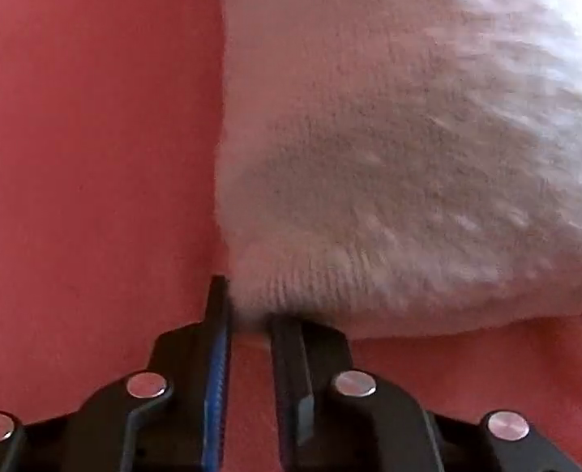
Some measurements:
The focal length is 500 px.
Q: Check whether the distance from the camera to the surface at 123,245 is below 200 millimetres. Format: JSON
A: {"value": true}
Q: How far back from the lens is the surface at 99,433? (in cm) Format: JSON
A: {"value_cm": 6.5}
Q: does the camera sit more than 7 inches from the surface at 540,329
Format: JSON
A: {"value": false}
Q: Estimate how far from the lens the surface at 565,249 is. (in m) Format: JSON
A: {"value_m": 0.095}
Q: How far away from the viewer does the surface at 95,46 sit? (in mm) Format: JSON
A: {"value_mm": 152}
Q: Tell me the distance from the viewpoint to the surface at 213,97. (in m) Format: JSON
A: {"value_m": 0.154}
